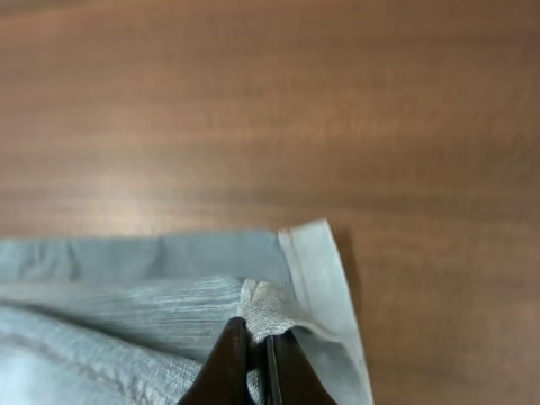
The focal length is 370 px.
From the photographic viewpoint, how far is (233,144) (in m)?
0.30

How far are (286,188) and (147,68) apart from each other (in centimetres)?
18.9

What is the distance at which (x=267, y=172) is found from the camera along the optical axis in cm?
28.3

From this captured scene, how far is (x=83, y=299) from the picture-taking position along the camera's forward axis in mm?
290

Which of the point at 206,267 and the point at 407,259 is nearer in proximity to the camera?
the point at 407,259

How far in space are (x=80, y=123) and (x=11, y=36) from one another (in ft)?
0.59

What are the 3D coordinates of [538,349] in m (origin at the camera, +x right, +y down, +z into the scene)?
(0.152, 0.083, 0.209)

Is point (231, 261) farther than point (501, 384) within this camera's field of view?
Yes

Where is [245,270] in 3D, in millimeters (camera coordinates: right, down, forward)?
(-18, 49, 263)

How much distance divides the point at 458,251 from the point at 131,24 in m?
0.36

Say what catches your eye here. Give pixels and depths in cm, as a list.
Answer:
- cuffed hem (298,286): 24.6 cm

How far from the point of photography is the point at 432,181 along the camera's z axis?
24.7 cm

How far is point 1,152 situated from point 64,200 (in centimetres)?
11.3

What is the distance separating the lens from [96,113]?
0.35 meters

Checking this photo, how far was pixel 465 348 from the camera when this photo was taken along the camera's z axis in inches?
8.59

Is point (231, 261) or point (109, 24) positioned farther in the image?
point (109, 24)

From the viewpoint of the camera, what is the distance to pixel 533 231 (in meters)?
0.22

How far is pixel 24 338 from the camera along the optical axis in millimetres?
285
